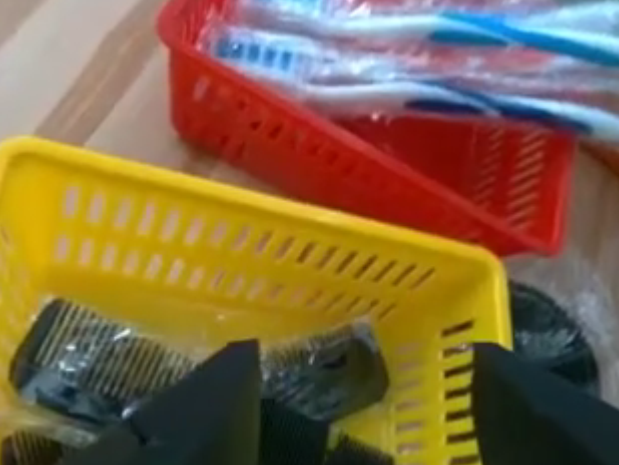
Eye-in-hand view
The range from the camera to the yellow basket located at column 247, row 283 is 21 cm.
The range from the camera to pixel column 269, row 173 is 24 cm.
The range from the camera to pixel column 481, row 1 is 26 cm.
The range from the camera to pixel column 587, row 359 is 26 cm.
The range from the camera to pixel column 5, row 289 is 17 cm.
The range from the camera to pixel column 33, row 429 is 17 cm.
